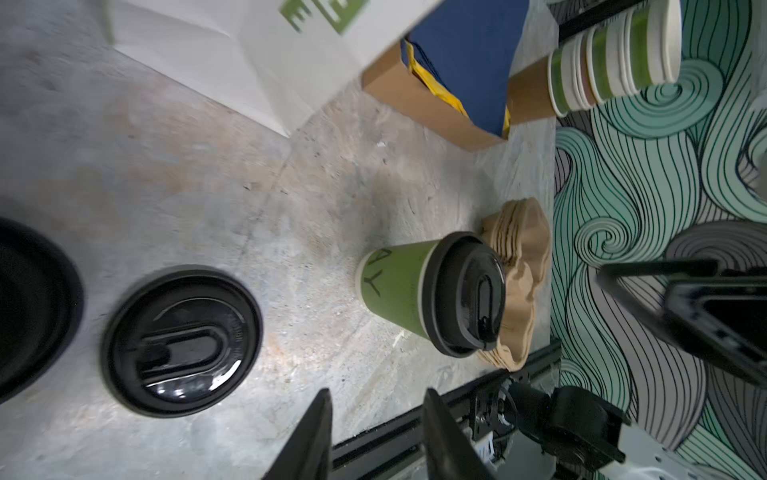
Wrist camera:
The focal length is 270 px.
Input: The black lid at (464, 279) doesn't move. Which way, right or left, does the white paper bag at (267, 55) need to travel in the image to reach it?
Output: Right.
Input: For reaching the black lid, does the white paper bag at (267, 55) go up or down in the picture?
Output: Down.
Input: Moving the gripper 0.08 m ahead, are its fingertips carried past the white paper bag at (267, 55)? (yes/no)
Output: No.
